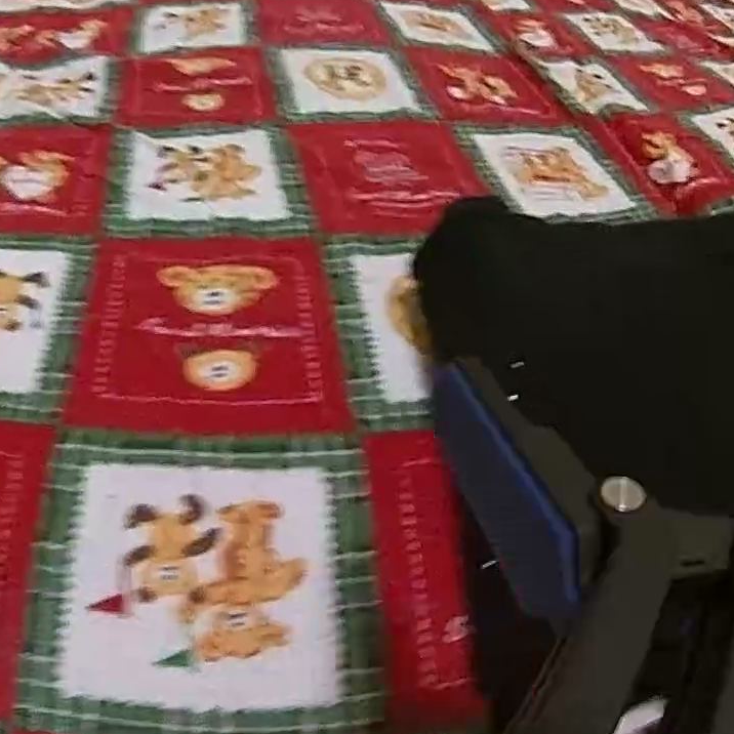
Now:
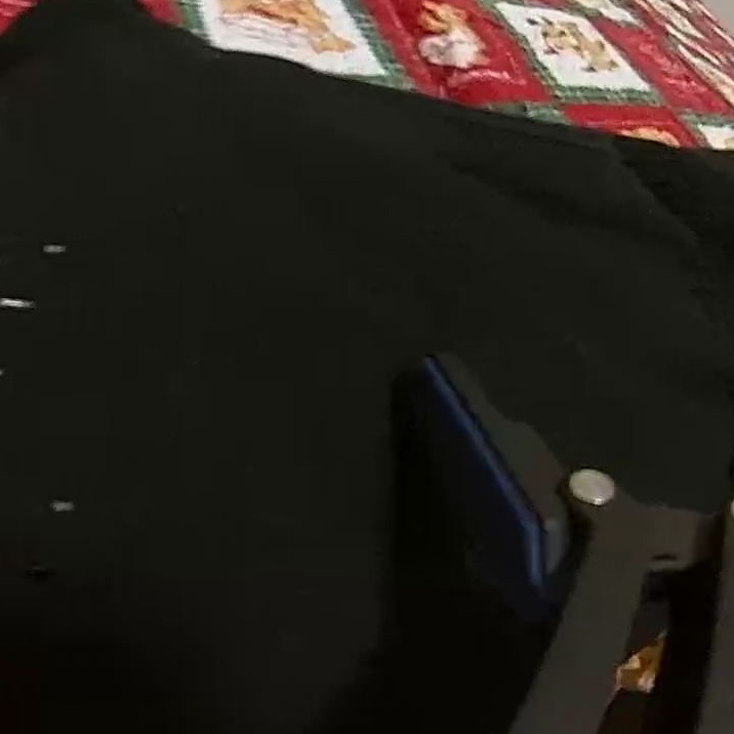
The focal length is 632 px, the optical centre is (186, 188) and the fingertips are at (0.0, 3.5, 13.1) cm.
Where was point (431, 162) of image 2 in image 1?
[704, 264]
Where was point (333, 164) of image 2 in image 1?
[640, 285]
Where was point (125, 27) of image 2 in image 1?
[498, 225]
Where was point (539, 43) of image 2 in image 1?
[730, 142]
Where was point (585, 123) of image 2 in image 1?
out of view
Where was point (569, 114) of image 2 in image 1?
out of view
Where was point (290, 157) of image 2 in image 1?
[617, 287]
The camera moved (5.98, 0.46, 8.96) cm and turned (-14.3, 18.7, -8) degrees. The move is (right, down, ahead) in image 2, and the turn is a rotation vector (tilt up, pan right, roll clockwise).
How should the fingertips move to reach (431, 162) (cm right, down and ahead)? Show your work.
Match in image 1: (704, 264)
Lens distortion: too large to triangulate
Estimated depth ≈ 15.2 cm
Right of the camera ≈ 6.2 cm
Down from the camera ≈ -0.7 cm
Offset = (right, down, depth) - fingertips = (6.2, -0.7, 15.2) - (0.0, 3.5, 13.1) = (6.2, -4.2, 2.1) cm
If I closed now, would that point be between the fingertips? no
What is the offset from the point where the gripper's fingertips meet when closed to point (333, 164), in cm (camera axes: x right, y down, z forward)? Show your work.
Match in image 1: (640, 285)
Lens distortion: too large to triangulate
Estimated depth ≈ 14.2 cm
Right of the camera = (x - centre x) * depth / focal length = (333 - 186) * 14.2 / 632 = 3.3 cm
Down from the camera = (y - centre y) * depth / focal length = (164 - 188) * 14.2 / 632 = -0.5 cm
Offset = (right, down, depth) - fingertips = (3.3, -0.5, 14.2) - (0.0, 3.5, 13.1) = (3.3, -4.0, 1.1) cm
If I closed now, would that point be between the fingertips? no
